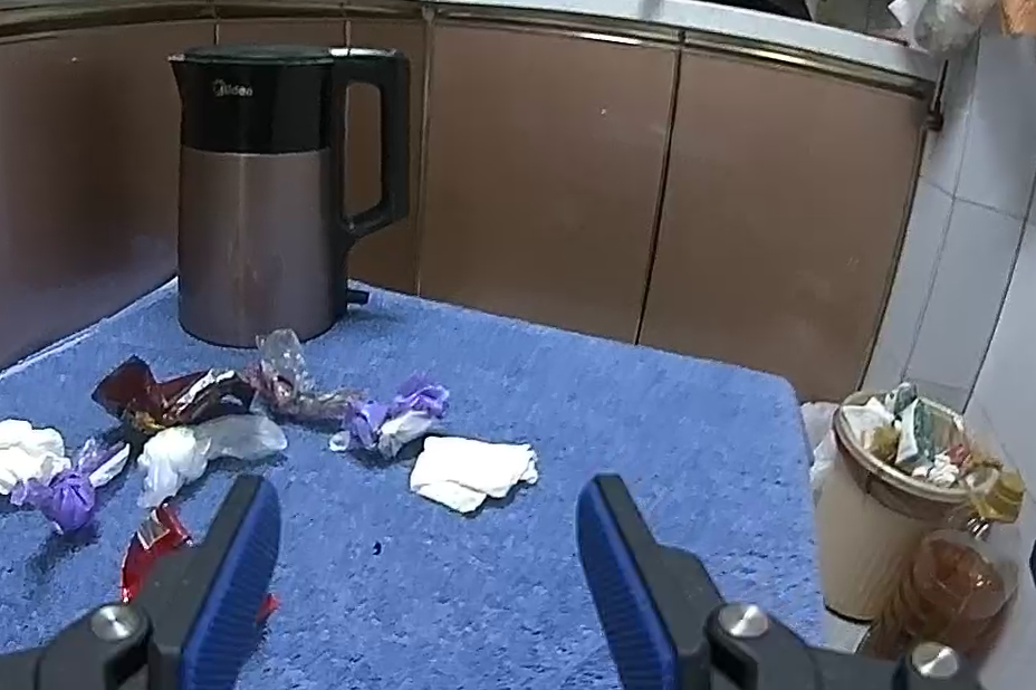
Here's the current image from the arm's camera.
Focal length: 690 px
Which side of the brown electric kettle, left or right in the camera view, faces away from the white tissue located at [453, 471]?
left
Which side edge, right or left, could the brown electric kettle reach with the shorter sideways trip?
left
